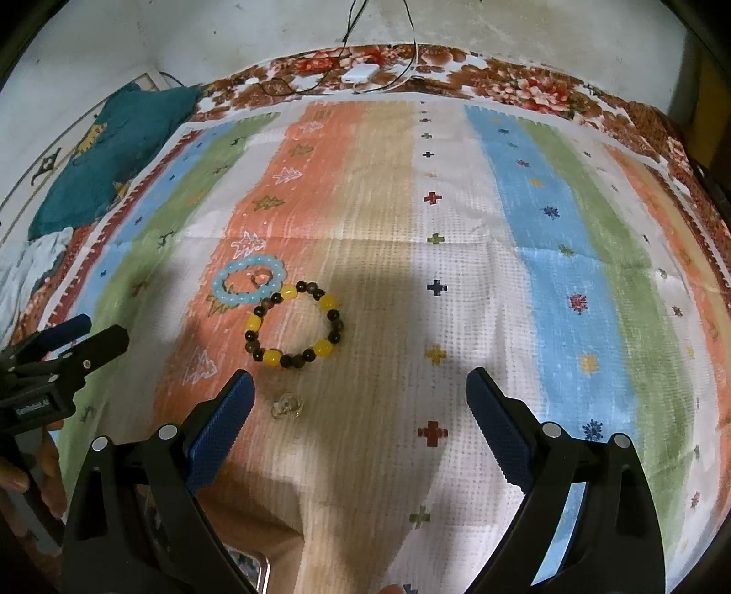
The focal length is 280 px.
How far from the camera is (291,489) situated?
0.153 meters

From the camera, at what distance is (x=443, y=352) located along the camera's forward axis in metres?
0.199

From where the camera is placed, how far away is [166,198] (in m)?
0.369

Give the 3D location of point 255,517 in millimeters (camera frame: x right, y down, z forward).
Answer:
(-76, 152, 140)

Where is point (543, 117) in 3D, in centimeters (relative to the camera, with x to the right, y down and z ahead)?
(40.3, -40.8, 43.4)

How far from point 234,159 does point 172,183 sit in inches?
5.30

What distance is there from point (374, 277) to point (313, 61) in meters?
0.832

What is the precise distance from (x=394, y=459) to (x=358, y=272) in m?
0.155

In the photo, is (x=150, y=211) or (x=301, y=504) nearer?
(x=301, y=504)

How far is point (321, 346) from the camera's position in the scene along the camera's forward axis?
0.675ft

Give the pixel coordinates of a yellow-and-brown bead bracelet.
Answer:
(295,327)

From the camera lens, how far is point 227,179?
0.363m

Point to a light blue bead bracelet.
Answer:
(249, 283)

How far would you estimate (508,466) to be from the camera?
2.69 inches

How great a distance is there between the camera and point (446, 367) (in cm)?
19.3

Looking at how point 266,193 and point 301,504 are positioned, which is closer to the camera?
point 301,504

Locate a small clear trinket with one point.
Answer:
[287, 405]

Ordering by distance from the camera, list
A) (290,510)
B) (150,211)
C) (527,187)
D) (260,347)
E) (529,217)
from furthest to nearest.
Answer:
1. (150,211)
2. (527,187)
3. (529,217)
4. (260,347)
5. (290,510)

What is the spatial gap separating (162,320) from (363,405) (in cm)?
21.9

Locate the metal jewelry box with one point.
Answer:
(254, 569)

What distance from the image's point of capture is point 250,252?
272mm
